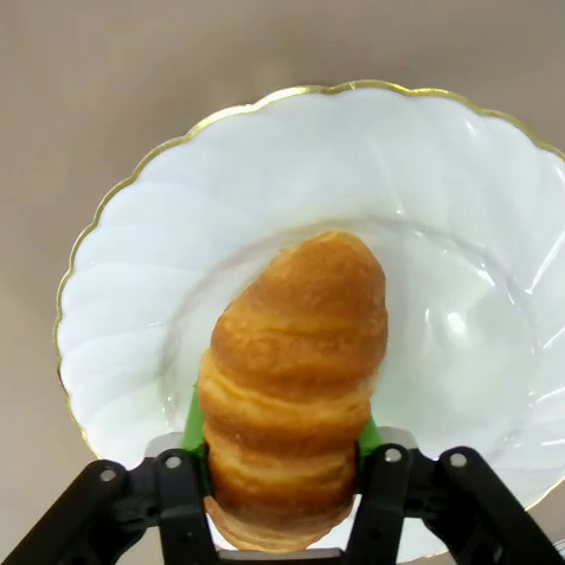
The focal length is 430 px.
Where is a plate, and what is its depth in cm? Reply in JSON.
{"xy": [495, 233], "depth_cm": 11.0}
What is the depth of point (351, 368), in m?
0.100
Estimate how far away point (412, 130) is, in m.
0.099
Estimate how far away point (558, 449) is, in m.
0.141
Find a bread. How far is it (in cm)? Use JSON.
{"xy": [295, 376], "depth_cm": 9.8}
